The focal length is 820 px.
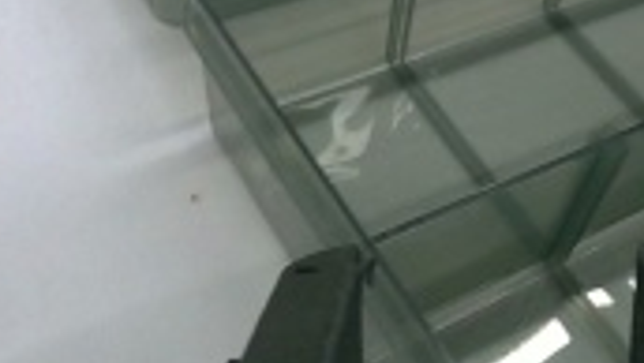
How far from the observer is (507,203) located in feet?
0.467

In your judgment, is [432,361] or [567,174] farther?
[567,174]

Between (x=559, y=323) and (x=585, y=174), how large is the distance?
1.30 inches

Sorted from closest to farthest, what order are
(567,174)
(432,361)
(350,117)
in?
1. (432,361)
2. (567,174)
3. (350,117)

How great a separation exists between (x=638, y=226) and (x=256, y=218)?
8.4cm

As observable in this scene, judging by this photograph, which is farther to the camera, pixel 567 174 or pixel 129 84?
pixel 129 84

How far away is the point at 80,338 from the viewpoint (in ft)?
0.507

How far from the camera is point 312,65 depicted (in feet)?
0.644

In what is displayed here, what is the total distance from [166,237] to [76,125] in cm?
3.5

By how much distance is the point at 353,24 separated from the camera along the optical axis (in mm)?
189

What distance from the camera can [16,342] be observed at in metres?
0.154

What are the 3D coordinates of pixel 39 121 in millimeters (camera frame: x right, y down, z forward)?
(-59, -12, 185)

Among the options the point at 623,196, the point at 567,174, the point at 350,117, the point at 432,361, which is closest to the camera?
the point at 432,361

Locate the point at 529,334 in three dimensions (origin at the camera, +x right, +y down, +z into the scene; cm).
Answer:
(4.2, 3.1, 15.7)

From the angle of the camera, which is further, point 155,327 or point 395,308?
point 155,327

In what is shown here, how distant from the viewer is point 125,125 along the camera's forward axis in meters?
0.185

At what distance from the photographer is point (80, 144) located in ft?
0.596

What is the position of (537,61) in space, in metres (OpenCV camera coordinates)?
(0.055, -0.030, 0.204)

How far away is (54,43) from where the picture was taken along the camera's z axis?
0.651ft

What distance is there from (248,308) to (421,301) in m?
0.033

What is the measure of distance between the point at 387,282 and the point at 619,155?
7.1 centimetres

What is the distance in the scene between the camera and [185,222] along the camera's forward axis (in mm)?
171

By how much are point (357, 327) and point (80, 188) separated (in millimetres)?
100
